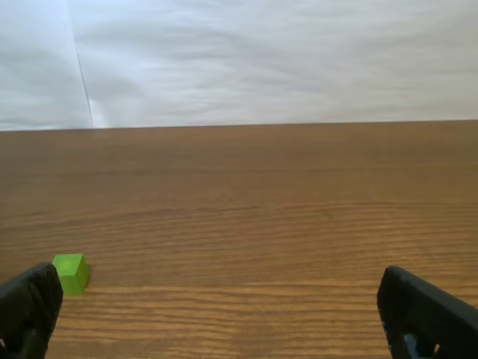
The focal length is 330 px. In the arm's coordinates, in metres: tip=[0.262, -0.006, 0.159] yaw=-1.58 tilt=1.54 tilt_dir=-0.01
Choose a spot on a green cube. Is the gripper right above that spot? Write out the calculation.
Green cube: pixel (70, 263)
Spot straight below the gripper: below the picture
Offset right in the picture ≈ -0.143 m
Offset up in the picture ≈ 0.152 m
Picture right, in the arm's axes = (cos(yaw), sin(yaw)) = (cos(-1.58), sin(-1.58)) = (-0.009, -1.000)
Picture up, in the arm's axes = (-sin(yaw), cos(yaw)) = (1.000, -0.009)
Move = offset right · picture right + offset up · picture up = -0.143 · (-0.009, -1.000) + 0.152 · (1.000, -0.009) = (0.153, 0.142) m
New position = tip + move = (0.262, -0.006) + (0.153, 0.142) = (0.415, 0.136) m
Length of the move = √(0.153² + 0.142²) = 0.209 m
Lined up (within 0.02 m)? 0.209 ≥ 0.02, so no
